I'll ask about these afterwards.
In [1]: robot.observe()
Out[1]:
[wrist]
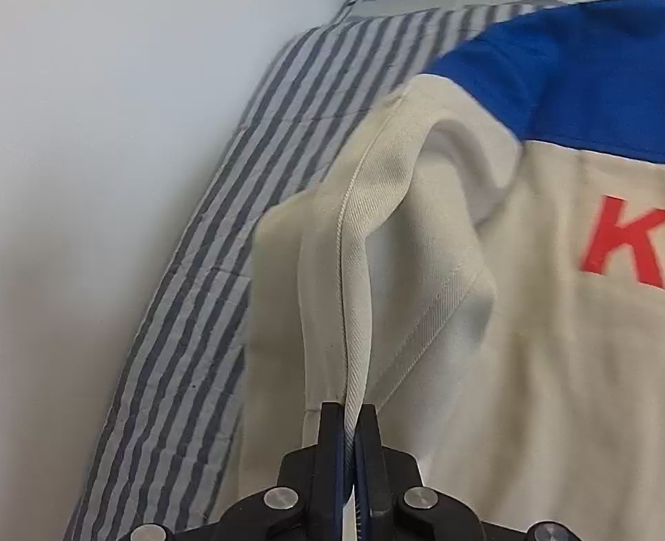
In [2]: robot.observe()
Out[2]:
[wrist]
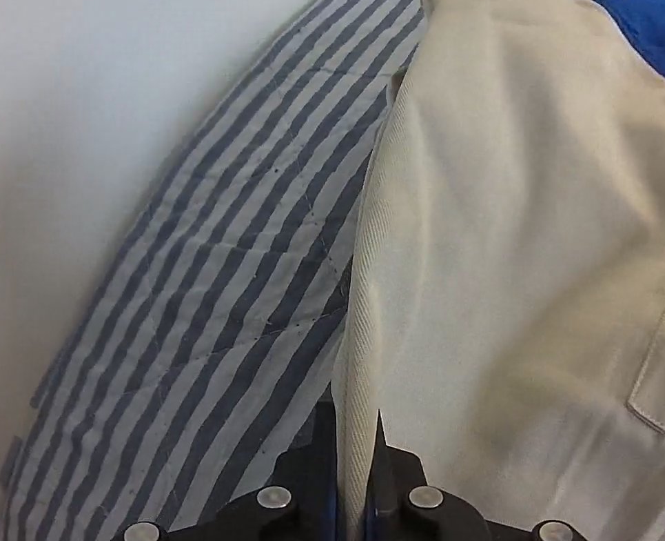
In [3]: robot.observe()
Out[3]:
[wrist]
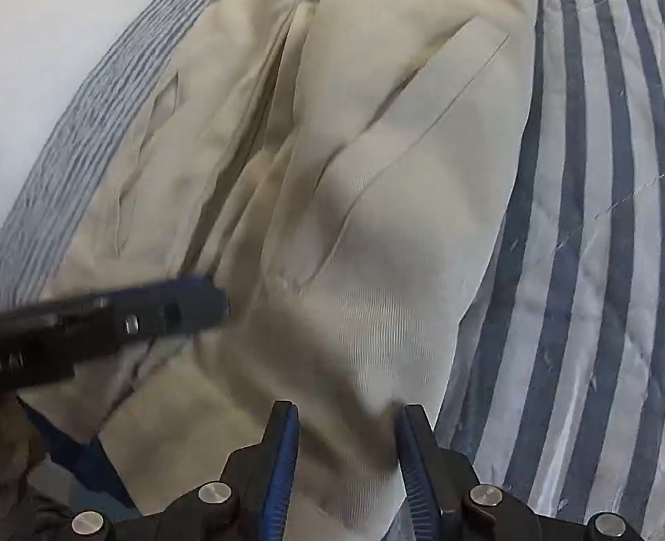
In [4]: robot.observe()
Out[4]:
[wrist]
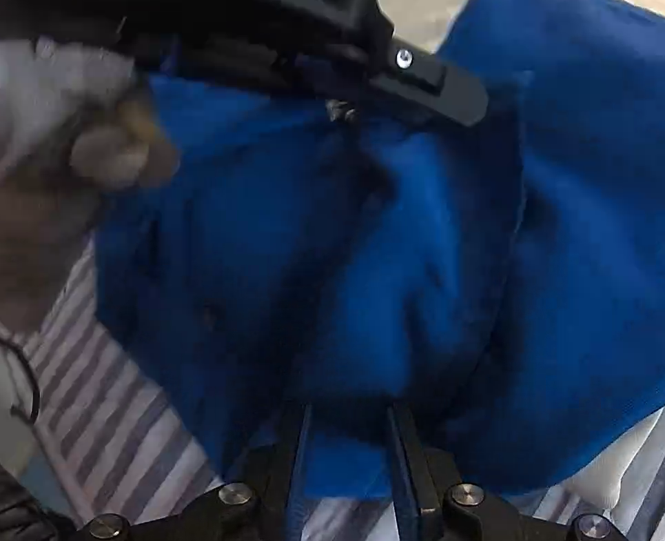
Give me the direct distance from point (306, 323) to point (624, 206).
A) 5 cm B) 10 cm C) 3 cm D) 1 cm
B) 10 cm
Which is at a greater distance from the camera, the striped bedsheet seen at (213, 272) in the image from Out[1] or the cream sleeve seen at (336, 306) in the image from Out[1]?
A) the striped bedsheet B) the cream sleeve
A) the striped bedsheet
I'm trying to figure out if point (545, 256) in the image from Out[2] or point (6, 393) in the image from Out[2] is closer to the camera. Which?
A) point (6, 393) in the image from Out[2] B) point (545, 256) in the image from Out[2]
B) point (545, 256) in the image from Out[2]
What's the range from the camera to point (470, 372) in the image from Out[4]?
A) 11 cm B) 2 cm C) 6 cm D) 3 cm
A) 11 cm
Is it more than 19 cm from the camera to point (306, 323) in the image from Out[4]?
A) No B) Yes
A) No
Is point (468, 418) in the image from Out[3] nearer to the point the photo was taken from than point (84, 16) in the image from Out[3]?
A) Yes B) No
A) Yes
